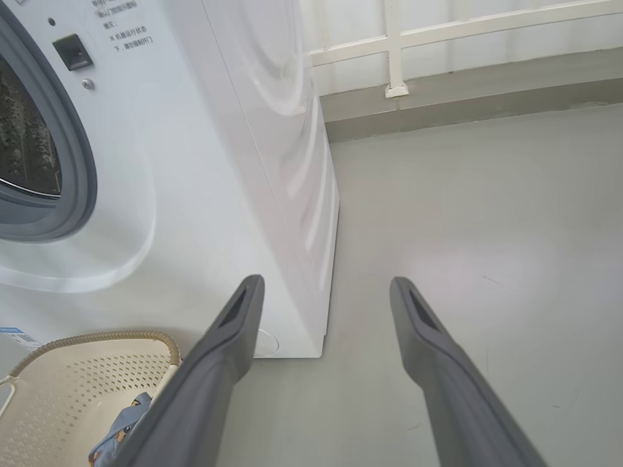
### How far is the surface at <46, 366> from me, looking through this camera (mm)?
I'd say 476 mm.

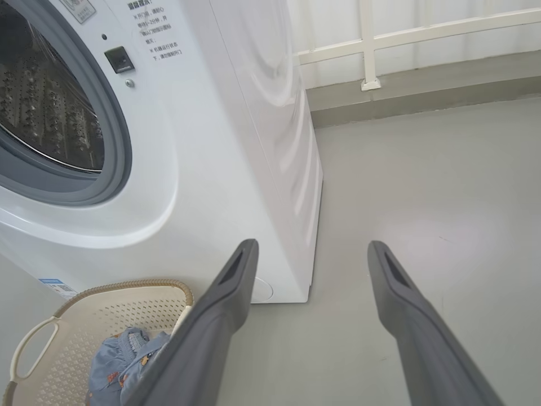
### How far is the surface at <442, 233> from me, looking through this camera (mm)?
I'd say 537 mm.

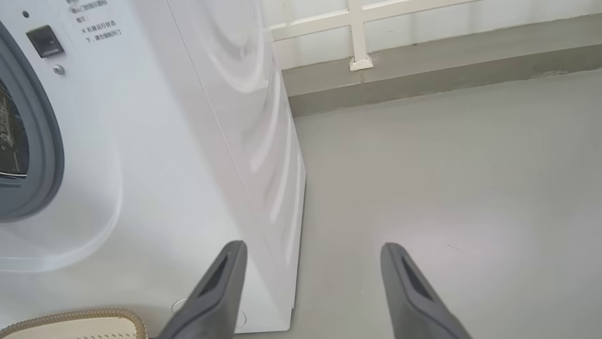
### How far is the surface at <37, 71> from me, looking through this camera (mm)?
I'd say 293 mm.

